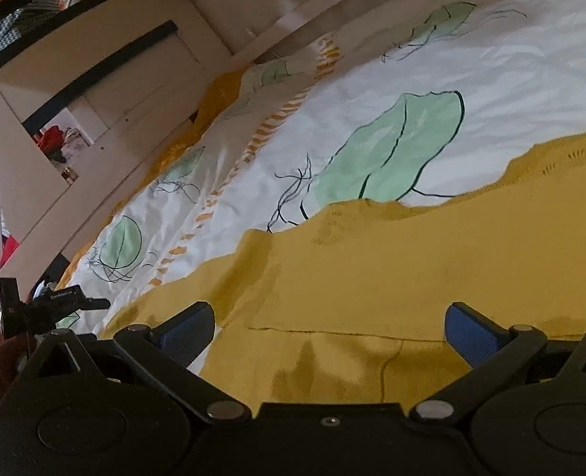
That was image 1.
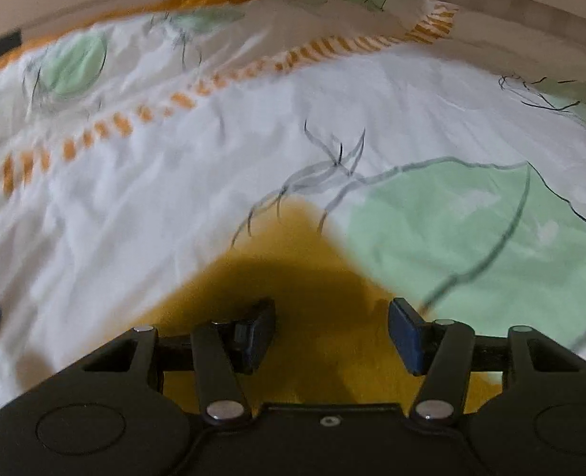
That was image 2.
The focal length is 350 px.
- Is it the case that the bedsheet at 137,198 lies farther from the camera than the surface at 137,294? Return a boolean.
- true
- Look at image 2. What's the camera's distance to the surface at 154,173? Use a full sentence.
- The depth of the surface at 154,173 is 12.5 inches.
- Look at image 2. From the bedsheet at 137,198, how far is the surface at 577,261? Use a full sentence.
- The Euclidean distance from the bedsheet at 137,198 to the surface at 577,261 measures 14.4 inches.
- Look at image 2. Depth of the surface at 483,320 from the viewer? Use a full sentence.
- Looking through the camera, the surface at 483,320 is about 7.4 inches away.
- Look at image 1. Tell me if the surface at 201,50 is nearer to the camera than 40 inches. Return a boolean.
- false
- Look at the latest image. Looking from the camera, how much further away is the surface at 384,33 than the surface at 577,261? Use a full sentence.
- The front-to-back separation from the surface at 577,261 back to the surface at 384,33 is 19.8 inches.
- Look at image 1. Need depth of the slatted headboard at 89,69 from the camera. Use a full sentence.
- The distance from the camera to the slatted headboard at 89,69 is 38.9 inches.
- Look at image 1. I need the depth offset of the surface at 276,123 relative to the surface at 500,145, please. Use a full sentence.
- Subtracting the depth of the surface at 500,145 from that of the surface at 276,123 gives 23.5 inches.
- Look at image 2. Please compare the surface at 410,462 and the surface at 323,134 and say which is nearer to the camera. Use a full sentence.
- Comparing the surface at 410,462 and the surface at 323,134, the smaller distance from the camera belongs to the surface at 410,462.
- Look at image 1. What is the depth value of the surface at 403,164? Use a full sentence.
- The estimated depth of the surface at 403,164 from the camera is 13.8 inches.
